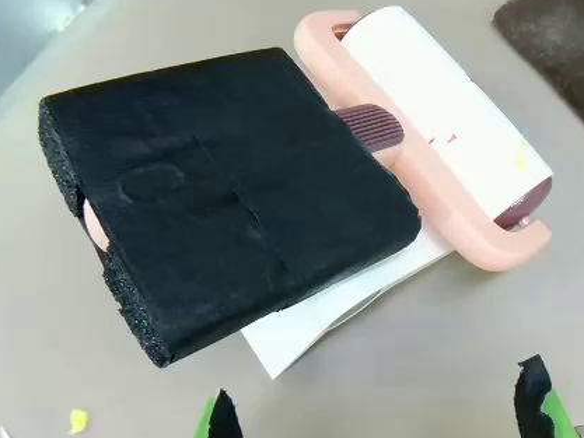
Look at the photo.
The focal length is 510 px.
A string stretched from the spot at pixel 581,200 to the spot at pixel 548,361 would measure 80mm.
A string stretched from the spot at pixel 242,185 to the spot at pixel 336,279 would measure 35mm.
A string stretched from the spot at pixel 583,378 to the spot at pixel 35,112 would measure 365mm.
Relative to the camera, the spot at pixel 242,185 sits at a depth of 130mm.
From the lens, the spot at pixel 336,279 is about 133mm away.
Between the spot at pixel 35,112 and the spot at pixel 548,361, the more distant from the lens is the spot at pixel 35,112.
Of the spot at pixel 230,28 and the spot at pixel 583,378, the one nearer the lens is the spot at pixel 583,378.
